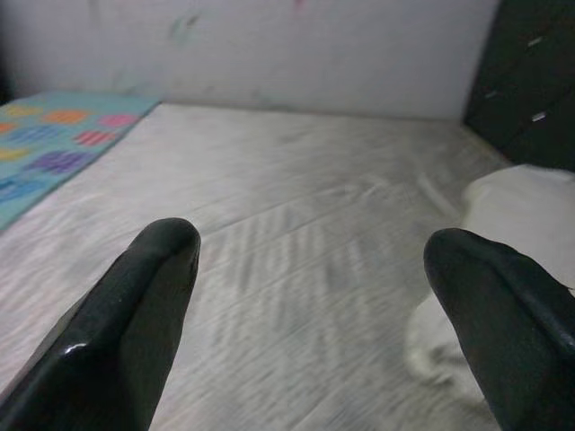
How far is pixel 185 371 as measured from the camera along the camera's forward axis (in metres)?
0.47

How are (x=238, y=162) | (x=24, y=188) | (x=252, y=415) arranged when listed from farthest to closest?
(x=238, y=162), (x=24, y=188), (x=252, y=415)

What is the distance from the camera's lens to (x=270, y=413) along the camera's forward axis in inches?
17.17

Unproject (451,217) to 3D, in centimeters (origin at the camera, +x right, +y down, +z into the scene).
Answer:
(37.5, 0.5, 84.7)

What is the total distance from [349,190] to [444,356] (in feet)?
1.69

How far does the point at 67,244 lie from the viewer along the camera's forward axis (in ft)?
2.20

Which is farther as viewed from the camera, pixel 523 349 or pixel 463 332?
pixel 463 332

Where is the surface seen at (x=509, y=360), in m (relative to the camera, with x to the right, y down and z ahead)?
(0.042, 0.028, 0.070)

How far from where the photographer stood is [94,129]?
111.9 centimetres

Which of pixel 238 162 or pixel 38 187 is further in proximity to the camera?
pixel 238 162

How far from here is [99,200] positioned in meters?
0.81

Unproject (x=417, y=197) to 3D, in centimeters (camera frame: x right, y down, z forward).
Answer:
(32.0, -4.6, 91.9)

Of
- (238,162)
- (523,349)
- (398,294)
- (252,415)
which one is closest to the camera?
(523,349)

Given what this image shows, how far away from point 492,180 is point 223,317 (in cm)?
62.1

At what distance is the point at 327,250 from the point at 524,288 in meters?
0.65

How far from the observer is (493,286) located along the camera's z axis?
0.07 meters

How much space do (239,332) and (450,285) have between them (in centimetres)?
47.8

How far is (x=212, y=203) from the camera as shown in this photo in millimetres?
826

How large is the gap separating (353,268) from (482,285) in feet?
1.98

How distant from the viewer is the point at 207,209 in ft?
2.63

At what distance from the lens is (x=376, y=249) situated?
726 mm

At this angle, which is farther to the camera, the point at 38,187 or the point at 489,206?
the point at 38,187

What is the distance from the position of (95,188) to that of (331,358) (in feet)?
2.19
